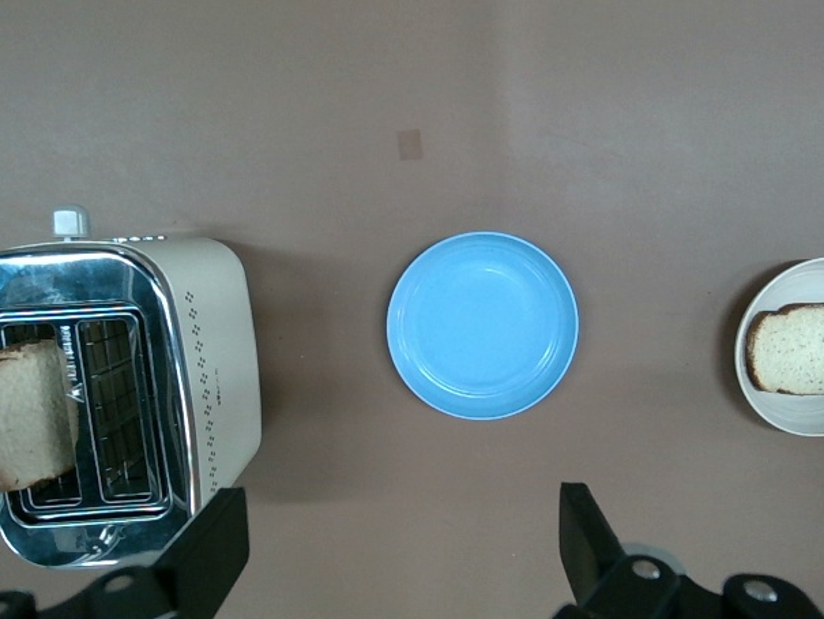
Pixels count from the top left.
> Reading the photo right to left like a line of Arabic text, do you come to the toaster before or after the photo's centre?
After.
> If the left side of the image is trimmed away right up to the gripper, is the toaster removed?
Yes.
